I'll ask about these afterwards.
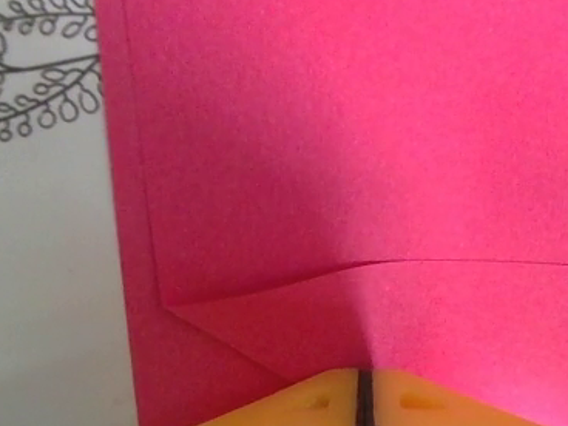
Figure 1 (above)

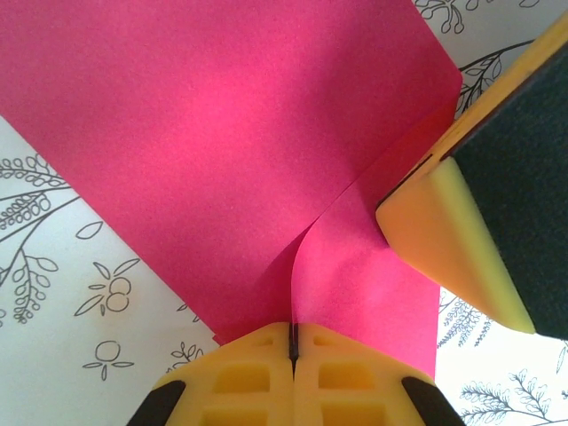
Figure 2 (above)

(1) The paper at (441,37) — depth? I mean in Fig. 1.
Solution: 79 millimeters
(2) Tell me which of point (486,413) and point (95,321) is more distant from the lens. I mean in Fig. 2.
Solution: point (486,413)
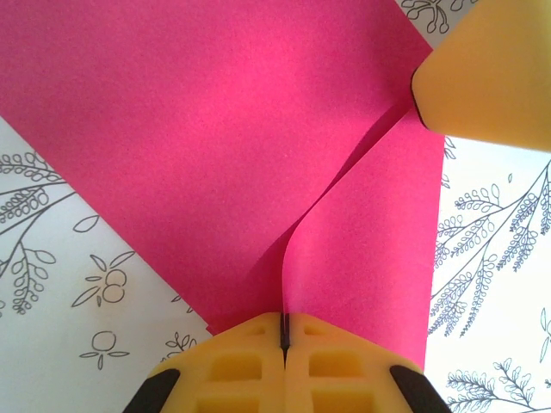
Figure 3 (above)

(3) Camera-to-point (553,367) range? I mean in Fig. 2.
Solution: 116 millimeters
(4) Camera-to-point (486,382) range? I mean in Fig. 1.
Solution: 99 millimeters
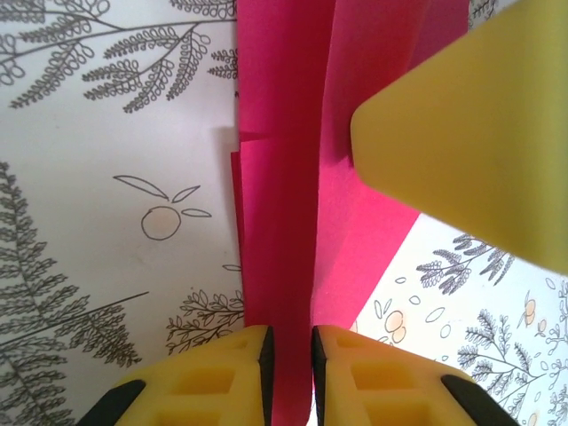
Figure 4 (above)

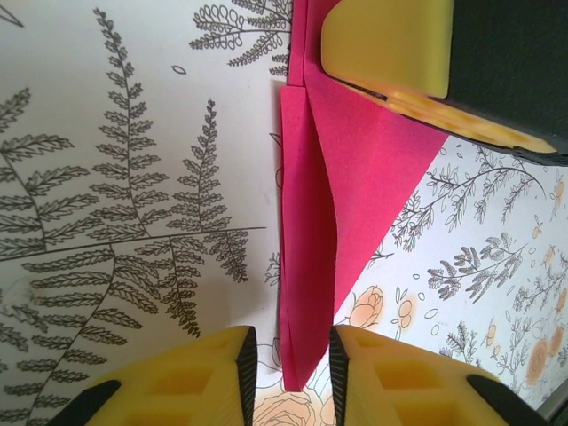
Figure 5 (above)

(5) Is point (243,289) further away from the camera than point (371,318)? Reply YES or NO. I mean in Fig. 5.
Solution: NO
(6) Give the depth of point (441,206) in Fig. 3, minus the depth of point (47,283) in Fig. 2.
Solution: 21 millimeters
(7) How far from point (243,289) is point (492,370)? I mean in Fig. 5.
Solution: 207 millimeters
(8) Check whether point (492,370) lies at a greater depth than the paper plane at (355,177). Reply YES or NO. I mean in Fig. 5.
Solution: YES
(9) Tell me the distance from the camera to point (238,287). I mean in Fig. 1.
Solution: 81 millimeters
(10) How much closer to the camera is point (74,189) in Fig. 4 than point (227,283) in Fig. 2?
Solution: 20 millimeters
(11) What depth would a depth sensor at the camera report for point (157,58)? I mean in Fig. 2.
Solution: 82 millimeters
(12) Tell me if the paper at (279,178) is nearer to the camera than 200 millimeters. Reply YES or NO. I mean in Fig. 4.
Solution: YES
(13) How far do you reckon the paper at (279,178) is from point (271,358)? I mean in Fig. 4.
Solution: 46 millimeters
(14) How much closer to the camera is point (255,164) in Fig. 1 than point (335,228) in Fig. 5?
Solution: 36 millimeters
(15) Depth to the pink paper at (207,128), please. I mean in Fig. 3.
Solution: 86 millimeters
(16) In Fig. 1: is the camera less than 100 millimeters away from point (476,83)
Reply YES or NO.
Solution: YES
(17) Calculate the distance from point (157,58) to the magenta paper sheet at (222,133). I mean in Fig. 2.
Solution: 23 millimeters
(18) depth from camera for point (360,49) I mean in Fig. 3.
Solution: 92 millimeters
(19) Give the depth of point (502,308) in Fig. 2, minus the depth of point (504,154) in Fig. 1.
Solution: -26 millimeters
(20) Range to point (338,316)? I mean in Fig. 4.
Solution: 108 millimeters
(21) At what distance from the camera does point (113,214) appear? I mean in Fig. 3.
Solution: 83 millimeters
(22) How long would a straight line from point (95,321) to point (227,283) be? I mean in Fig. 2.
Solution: 33 millimeters
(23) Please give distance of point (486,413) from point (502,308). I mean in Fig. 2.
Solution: 75 millimeters
